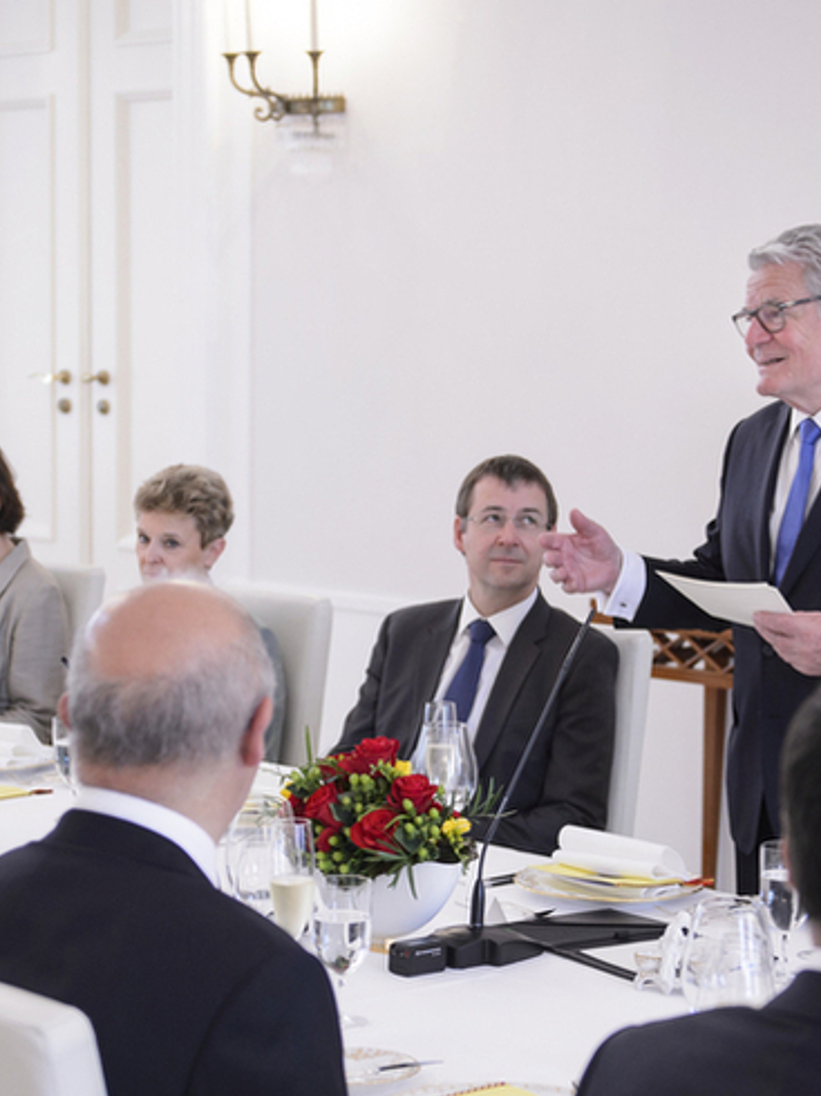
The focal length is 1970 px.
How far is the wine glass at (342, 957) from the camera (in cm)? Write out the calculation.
Edge pixels: (346, 874), (346, 1025)
Real span ≈ 15.6 cm
Span in the image = 1025 - 874 = 151 px
Depth = focal length * real span / span in the image = 1970 * 15.6 / 151 = 203.5 cm
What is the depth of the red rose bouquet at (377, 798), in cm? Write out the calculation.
Edge pixels: (318, 868), (456, 810)
Real span ≈ 17.3 cm
Span in the image = sqrt((456 - 318)^2 + (868 - 810)^2) = 150 px
Depth = focal length * real span / span in the image = 1970 * 17.3 / 150 = 227.2 cm
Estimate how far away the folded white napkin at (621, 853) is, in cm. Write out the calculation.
Edge pixels: (558, 844), (686, 869)
Real span ≈ 18.4 cm
Span in the image = sqrt((686 - 558)^2 + (869 - 844)^2) = 130 px
Depth = focal length * real span / span in the image = 1970 * 18.4 / 130 = 278.8 cm
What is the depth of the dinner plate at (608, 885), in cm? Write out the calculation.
Edge pixels: (514, 877), (692, 894)
Real span ≈ 24.0 cm
Span in the image = sqrt((692 - 514)^2 + (894 - 877)^2) = 179 px
Depth = focal length * real span / span in the image = 1970 * 24.0 / 179 = 264.1 cm
